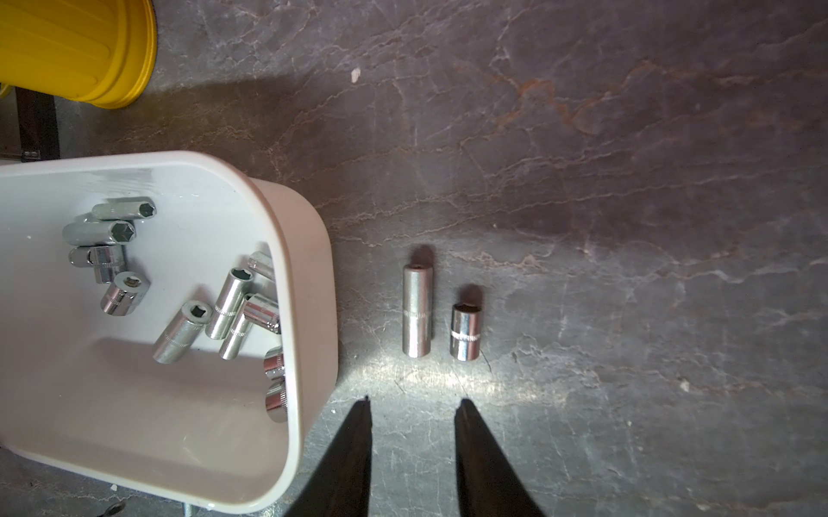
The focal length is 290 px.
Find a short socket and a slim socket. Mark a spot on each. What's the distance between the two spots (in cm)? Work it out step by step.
Short socket: pixel (179, 334), depth ≈ 20.1 cm
Slim socket: pixel (418, 273), depth ≈ 15.9 cm
Gap in the image plane ≈ 16.9 cm
Depth gap = 20.1 - 15.9 = 4.2 cm
Distance = sqrt(gap in the image plane^2 + depth gap^2) = sqrt(16.9^2 + 4.2^2) = 17.4 cm
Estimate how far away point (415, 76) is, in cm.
15.9
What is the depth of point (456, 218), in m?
0.16
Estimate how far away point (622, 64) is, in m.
0.14
